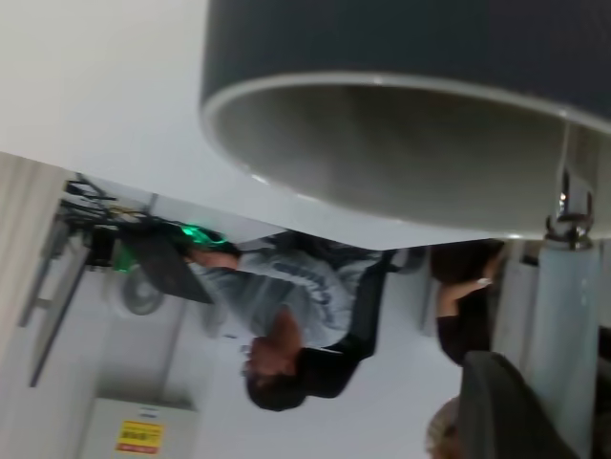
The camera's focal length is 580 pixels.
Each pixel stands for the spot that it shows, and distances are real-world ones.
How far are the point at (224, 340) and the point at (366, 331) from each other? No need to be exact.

About 1.1 metres

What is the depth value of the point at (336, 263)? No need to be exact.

About 2.0 metres

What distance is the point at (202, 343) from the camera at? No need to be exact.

About 3.2 metres

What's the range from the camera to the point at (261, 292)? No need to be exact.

About 2.0 metres

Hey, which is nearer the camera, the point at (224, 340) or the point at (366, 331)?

The point at (366, 331)

